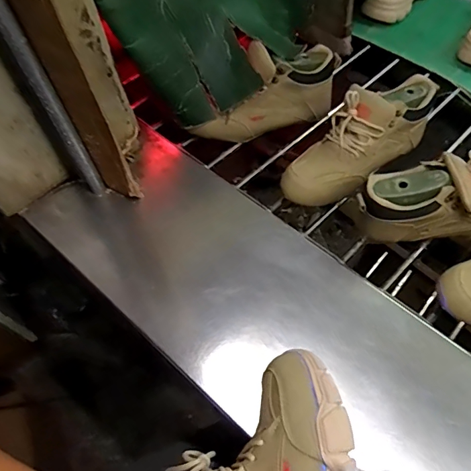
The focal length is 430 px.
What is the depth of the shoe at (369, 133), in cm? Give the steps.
Edge pixels: (417, 74), (310, 207)
Actual size across the line of sight ≈ 25.6 cm
Size in the image = √((417 - 310)² + (207 - 74)²) = 171 px
Distance = focal length · actual size / size in the image = 430 · 25.6 / 171 = 64.4 cm
